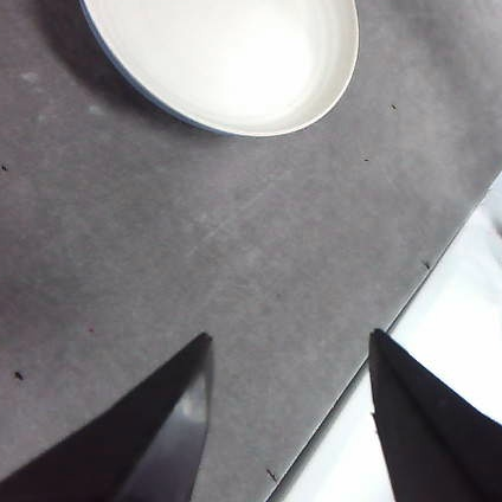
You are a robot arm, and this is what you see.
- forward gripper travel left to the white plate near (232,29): 342 millimetres.
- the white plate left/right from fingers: Left by 48 millimetres.
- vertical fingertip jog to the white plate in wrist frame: Up by 62 millimetres.
